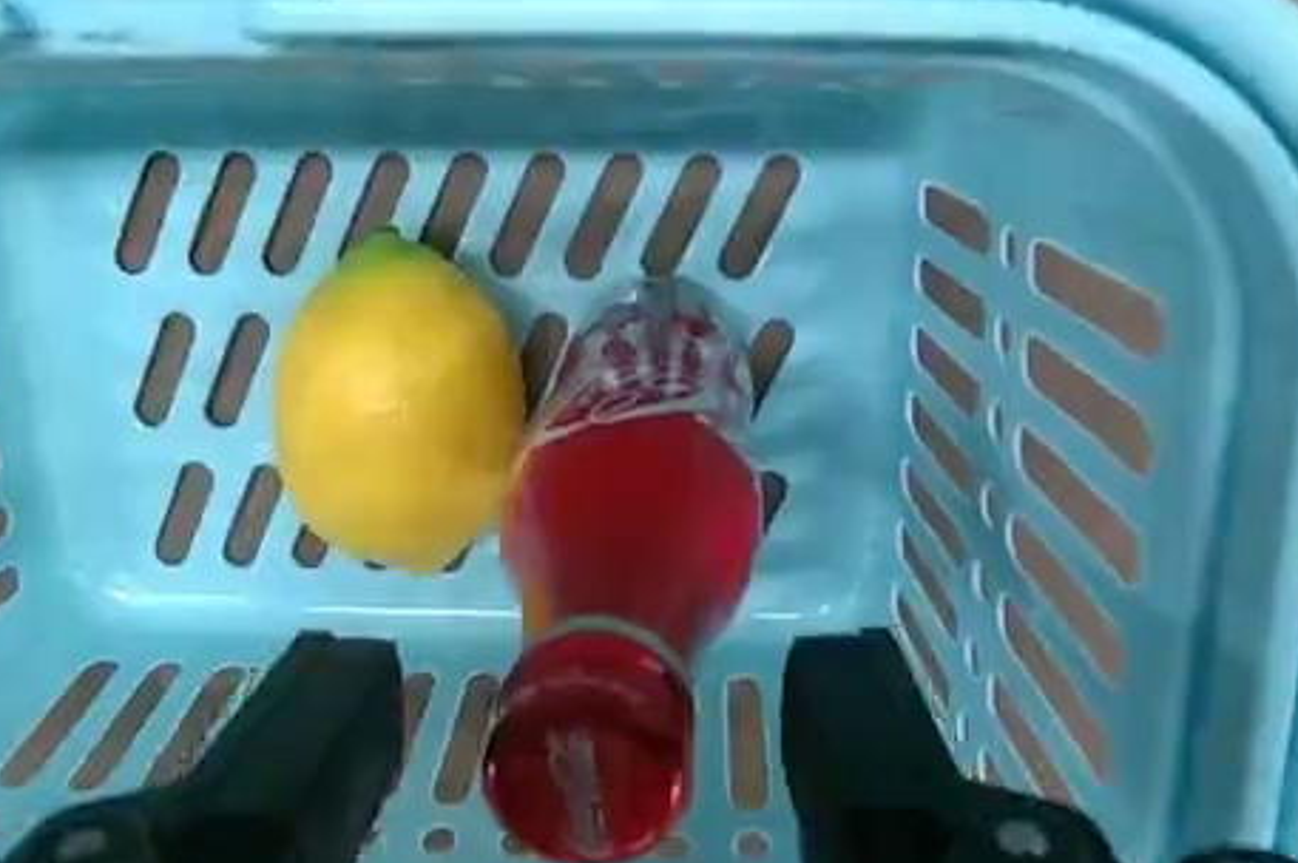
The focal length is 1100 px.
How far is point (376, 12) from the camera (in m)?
0.128
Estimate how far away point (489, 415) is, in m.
0.281
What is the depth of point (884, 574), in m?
0.326
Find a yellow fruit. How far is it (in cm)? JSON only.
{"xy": [401, 404], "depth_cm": 26.8}
